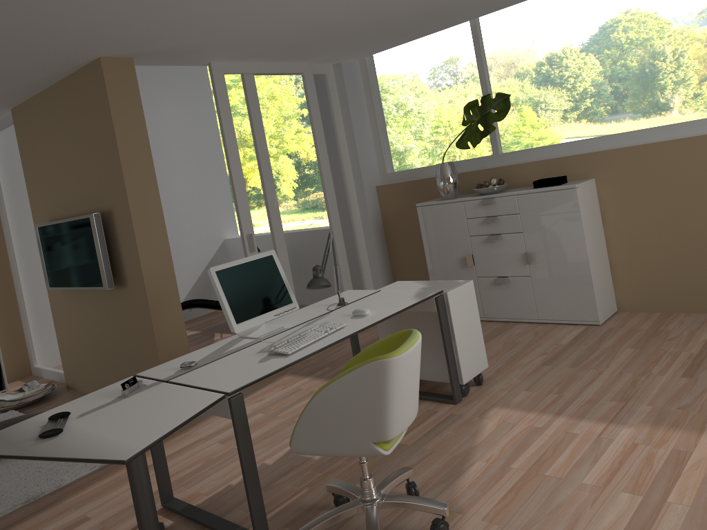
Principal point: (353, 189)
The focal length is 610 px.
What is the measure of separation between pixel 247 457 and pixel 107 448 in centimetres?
62

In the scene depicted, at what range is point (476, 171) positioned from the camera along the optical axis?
18.3 feet

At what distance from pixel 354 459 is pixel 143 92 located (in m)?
5.86

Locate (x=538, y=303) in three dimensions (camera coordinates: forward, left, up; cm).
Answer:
(494, -150, -92)

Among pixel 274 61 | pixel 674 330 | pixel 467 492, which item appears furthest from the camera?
pixel 274 61

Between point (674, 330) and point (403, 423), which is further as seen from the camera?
point (674, 330)

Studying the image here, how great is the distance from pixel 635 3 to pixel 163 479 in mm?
4477

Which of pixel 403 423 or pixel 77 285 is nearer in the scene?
pixel 403 423

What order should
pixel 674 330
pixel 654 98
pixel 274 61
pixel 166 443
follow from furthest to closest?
pixel 274 61 → pixel 654 98 → pixel 674 330 → pixel 166 443

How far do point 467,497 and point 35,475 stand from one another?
2.66m

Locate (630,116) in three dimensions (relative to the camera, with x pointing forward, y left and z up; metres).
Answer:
(4.72, -2.15, 0.57)

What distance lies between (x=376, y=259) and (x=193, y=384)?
3.70 meters

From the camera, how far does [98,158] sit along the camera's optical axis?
180 inches

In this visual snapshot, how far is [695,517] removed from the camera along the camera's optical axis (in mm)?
2266

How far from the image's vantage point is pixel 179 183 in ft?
26.0

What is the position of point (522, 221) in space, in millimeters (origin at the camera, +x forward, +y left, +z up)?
(4924, -1368, -254)

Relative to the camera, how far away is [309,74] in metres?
5.98

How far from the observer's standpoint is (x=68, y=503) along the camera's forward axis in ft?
10.9

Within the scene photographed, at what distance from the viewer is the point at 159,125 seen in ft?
25.6

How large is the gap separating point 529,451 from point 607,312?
84.0 inches

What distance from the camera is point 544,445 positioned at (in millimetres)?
2995

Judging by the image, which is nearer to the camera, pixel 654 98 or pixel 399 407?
pixel 399 407

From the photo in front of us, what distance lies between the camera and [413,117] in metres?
6.08
